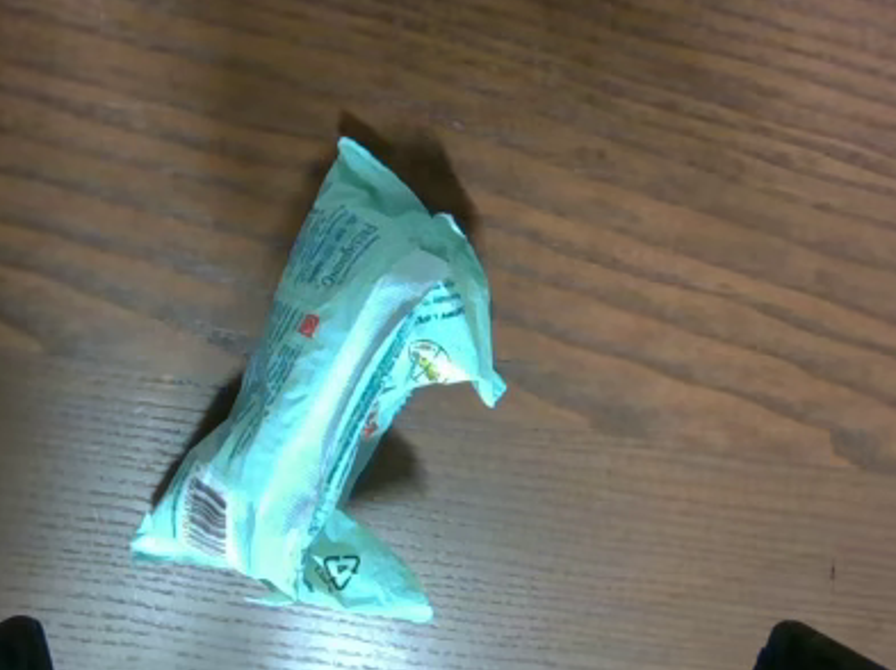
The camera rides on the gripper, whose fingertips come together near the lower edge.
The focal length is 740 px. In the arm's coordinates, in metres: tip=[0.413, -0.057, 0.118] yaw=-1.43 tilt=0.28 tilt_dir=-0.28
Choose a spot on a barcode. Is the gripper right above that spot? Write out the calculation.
Barcode: at (201, 495)
Where the gripper would land: (354, 478)
Offset right in the image ~ -0.037 m
Offset up in the image ~ -0.007 m
Image right, in the arm's axes = (cos(yaw), sin(yaw)) = (cos(-1.43), sin(-1.43)) = (0.140, -0.990)
Image up, in the arm's axes = (-sin(yaw), cos(yaw)) = (0.990, 0.140)
Move = offset right * image right + offset up * image up = -0.037 * (0.140, -0.990) + (-0.007) * (0.990, 0.140) = (-0.012, 0.036) m
Goal = tip + move = (0.413, -0.057) + (-0.012, 0.036) = (0.401, -0.021) m
Distance to move = sqrt((-0.012)**2 + 0.036**2) = 0.038 m
Lined up (within 0.02 m)? 0.038 >= 0.02, so no
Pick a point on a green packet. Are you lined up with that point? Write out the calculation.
Green packet: at (379, 311)
Where the gripper would land: (354, 478)
Offset right in the image ~ 0.006 m
Offset up in the image ~ 0.040 m
Image right, in the arm's axes = (cos(yaw), sin(yaw)) = (cos(-1.43), sin(-1.43)) = (0.140, -0.990)
Image up, in the arm's axes = (-sin(yaw), cos(yaw)) = (0.990, 0.140)
Move = offset right * image right + offset up * image up = 0.006 * (0.140, -0.990) + 0.040 * (0.990, 0.140) = (0.040, 0.000) m
Goal = tip + move = (0.413, -0.057) + (0.040, 0.000) = (0.453, -0.057) m
Distance to move = sqrt(0.040**2 + 0.000**2) = 0.040 m
Lined up (within 0.02 m)? 0.040 >= 0.02, so no
